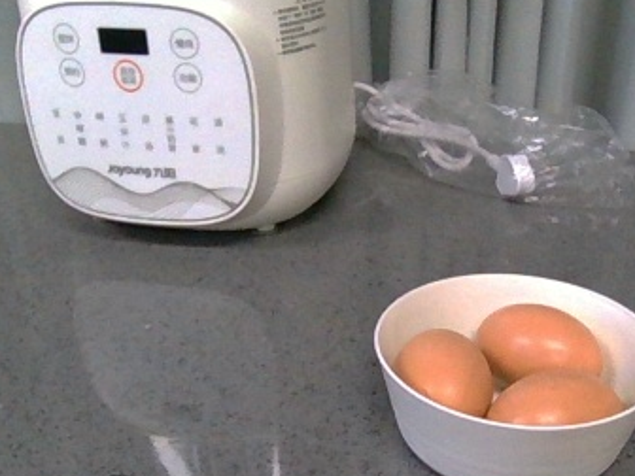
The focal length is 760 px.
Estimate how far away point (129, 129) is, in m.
0.452
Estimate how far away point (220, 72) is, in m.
0.427
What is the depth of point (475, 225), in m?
0.538
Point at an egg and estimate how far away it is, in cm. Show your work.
Location: (441, 365)
Endpoints: (405, 346), (491, 389)
Span in the image = sqrt((491 - 405)**2 + (389 - 346)**2) = 96 px
Actual span ~ 4.1 cm
Distance = focal length * actual span / span in the image = 760 * 4.1 / 96 = 32.5 cm
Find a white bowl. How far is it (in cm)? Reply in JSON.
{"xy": [488, 456], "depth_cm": 28.0}
